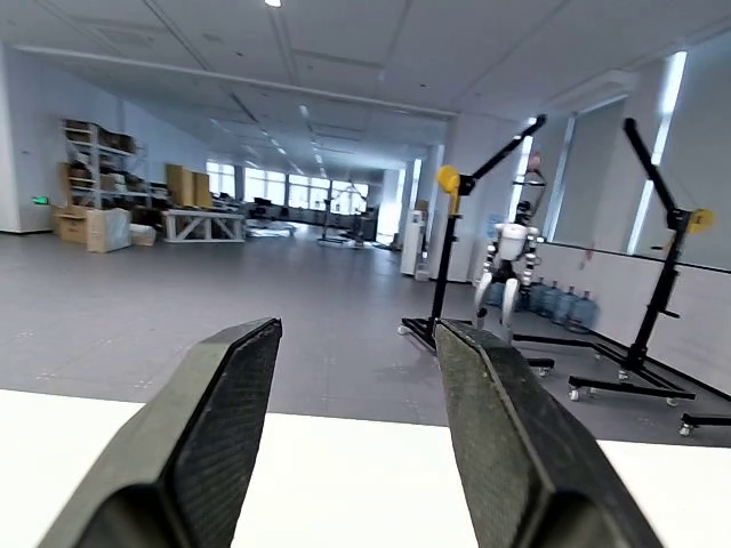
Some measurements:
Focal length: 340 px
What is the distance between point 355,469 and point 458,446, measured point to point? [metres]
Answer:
roughly 0.377 m
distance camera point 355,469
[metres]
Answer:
I'd estimate 0.419 m.
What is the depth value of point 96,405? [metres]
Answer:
Its depth is about 0.474 m.
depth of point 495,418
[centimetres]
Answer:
Estimated at 6.5 cm.
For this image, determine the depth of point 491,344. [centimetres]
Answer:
7.7 cm from the camera.
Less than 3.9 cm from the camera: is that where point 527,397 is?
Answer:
No
